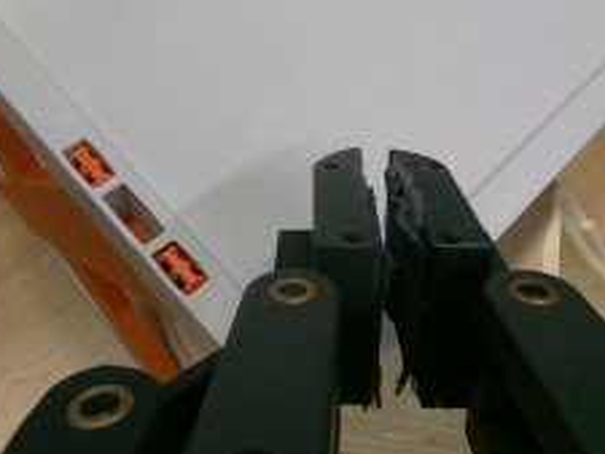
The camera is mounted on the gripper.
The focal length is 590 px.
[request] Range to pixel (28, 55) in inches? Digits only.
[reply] 4.5
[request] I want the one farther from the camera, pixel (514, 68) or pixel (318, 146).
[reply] pixel (514, 68)
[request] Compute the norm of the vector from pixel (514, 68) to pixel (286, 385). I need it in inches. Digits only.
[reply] 4.2
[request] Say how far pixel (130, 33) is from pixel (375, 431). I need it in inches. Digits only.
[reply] 8.0
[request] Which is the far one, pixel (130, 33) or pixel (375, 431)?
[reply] pixel (375, 431)
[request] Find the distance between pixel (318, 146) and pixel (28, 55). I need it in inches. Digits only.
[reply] 2.4
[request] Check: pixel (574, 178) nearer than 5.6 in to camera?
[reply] No.
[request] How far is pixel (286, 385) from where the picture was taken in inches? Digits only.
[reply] 2.3
